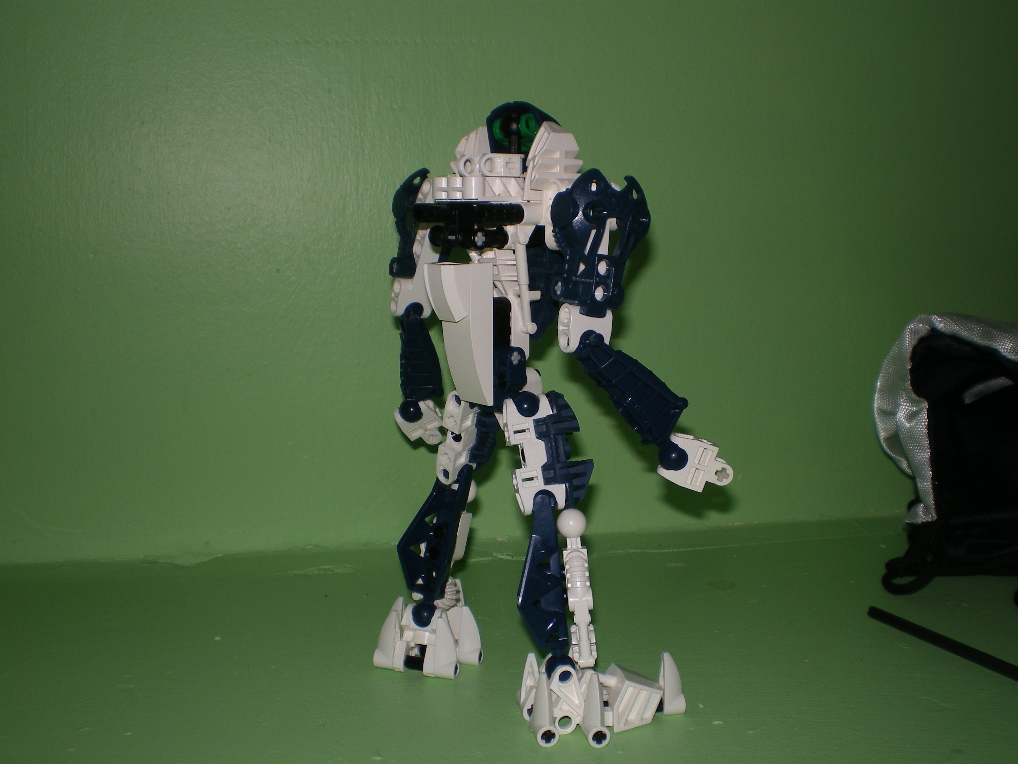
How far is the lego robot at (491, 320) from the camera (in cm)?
40.8
